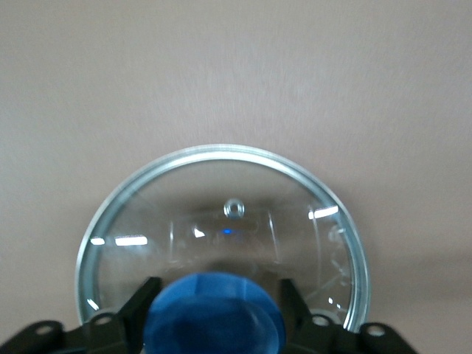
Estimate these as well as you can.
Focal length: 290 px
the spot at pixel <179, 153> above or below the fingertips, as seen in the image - above
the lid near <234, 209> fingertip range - 4.6 centimeters
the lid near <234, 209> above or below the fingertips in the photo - above
